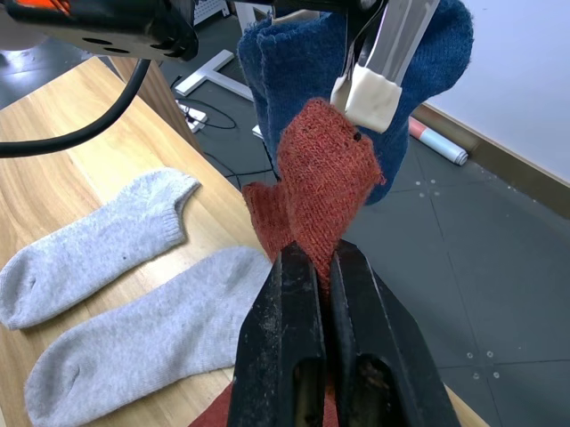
<question>how far away is the surface at (462, 162) from the camera in this shot
Measure in cm. Format: JSON</question>
<answer>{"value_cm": 104.9}</answer>
<question>Ranking the rust red sock at (322, 178) and the surface at (150, 112) by distance from the camera, which comes out farther? Format: JSON</question>
<answer>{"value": "surface at (150, 112)"}</answer>
<question>Next, the distance between the rust red sock at (322, 178) and the surface at (264, 302). Measure in cm. Format: JSON</question>
<answer>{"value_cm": 3.5}</answer>
<question>What's the depth to the surface at (264, 302) in cm? Format: JSON</question>
<answer>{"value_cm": 7.1}</answer>
<question>The surface at (52, 140) nearer to the lens than the surface at (215, 282)? Format: JSON</question>
<answer>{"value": true}</answer>
<question>which one is more distant the surface at (125, 20) or the surface at (300, 53)
Format: JSON</question>
<answer>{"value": "surface at (300, 53)"}</answer>
<question>So how far is the surface at (52, 140) from the surface at (300, 53) in cm? Format: JSON</question>
<answer>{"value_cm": 11.4}</answer>
